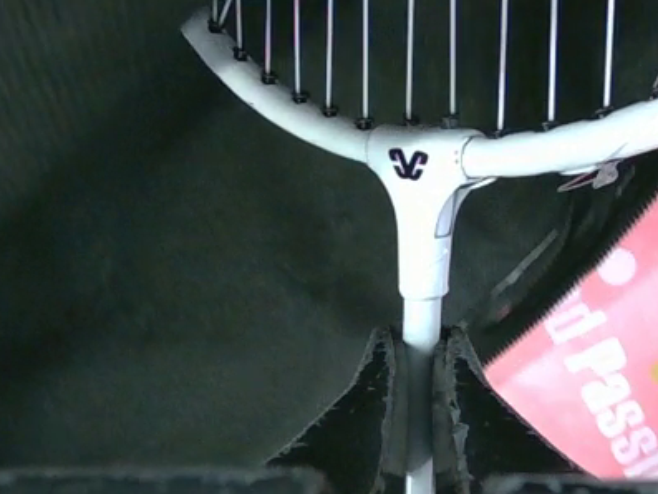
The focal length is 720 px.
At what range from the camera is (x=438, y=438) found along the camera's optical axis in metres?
0.089

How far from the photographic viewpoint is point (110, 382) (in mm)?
280

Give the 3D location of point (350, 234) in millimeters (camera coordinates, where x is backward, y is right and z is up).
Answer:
(-253, 8, 4)

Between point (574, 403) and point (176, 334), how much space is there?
0.475 feet

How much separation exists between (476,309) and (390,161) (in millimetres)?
120

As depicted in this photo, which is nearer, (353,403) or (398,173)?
(353,403)

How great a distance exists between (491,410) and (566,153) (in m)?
0.040

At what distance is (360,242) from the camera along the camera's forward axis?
0.253 meters

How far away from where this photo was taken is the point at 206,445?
27.5 cm

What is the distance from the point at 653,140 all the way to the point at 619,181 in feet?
0.395

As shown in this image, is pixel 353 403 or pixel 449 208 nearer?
pixel 353 403

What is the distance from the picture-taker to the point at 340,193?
25.1 cm

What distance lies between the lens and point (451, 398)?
10.0cm

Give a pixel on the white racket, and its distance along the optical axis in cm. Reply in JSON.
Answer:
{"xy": [411, 176], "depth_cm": 12.3}

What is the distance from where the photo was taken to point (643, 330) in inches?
8.43

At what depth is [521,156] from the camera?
110mm

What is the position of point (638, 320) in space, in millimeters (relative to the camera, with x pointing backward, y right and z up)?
(-214, 98, -23)

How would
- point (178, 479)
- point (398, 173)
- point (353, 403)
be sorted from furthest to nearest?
point (398, 173)
point (353, 403)
point (178, 479)
